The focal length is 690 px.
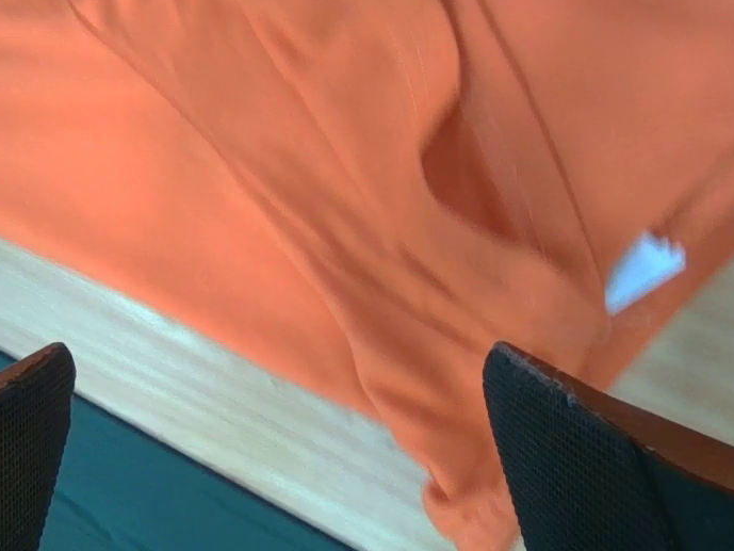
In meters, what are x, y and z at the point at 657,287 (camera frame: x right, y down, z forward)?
(0.092, 0.004, 0.232)

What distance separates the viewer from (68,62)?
9.49 inches

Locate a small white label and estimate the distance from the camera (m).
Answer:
(645,270), 0.223 m

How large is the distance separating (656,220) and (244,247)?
0.454 feet

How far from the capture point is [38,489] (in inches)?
4.67

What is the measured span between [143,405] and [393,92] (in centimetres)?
16.7

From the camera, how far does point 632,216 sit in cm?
22.6

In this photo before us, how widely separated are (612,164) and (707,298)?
0.053 metres

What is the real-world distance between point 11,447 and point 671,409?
0.694 feet

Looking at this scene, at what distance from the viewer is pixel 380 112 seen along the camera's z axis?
228mm

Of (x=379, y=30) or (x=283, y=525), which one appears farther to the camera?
(x=283, y=525)

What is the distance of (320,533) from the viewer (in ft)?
0.950

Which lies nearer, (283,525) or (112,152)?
(112,152)

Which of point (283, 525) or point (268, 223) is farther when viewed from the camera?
point (283, 525)

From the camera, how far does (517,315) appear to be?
243 mm

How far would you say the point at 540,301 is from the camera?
0.240m

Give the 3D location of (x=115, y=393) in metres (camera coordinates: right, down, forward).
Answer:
(-0.109, 0.051, 0.287)

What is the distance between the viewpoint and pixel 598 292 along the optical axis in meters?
0.236
